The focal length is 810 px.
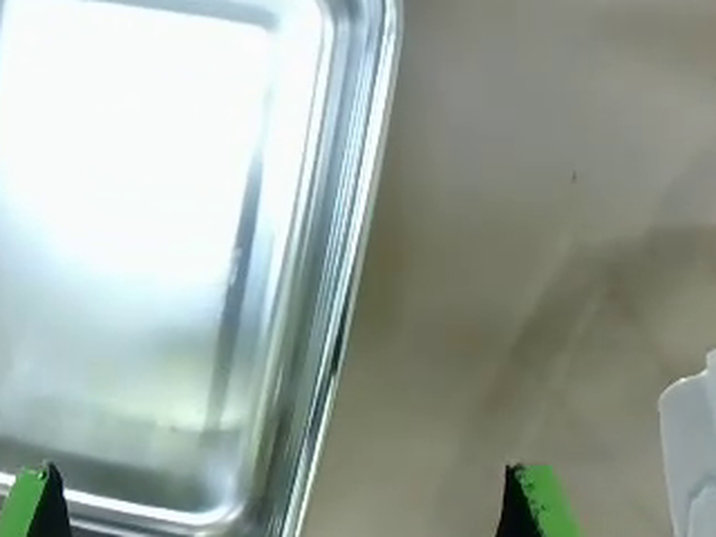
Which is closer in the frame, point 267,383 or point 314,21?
point 314,21

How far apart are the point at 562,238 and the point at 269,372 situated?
0.286 ft

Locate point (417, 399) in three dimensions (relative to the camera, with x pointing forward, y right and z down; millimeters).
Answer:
(224, 17, 36)

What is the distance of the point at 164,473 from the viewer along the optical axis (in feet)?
0.734

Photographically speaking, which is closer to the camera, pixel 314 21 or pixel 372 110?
pixel 372 110

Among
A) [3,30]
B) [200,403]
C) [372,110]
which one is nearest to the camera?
[372,110]

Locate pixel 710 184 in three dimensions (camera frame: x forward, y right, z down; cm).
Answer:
(21.4, 10.0, -2.2)

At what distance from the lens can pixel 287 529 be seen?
0.592 ft

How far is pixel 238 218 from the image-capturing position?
0.679 feet

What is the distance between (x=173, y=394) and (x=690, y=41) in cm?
17.3

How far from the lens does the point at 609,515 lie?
0.237 m

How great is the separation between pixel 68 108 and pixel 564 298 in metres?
0.142

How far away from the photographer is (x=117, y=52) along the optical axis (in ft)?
0.640

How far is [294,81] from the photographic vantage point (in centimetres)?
19.9

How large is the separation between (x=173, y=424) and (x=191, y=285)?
41 mm

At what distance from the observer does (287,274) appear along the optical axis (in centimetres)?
21.1

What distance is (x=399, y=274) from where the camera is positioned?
0.215 meters

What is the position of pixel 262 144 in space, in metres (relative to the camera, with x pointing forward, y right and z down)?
(0.203, -0.024, -0.031)

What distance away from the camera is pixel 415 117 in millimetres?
206

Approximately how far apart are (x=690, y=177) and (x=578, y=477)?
0.092 m

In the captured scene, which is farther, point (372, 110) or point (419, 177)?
point (419, 177)

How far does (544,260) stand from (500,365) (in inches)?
1.24

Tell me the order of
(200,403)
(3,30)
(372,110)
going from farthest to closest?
(200,403), (3,30), (372,110)
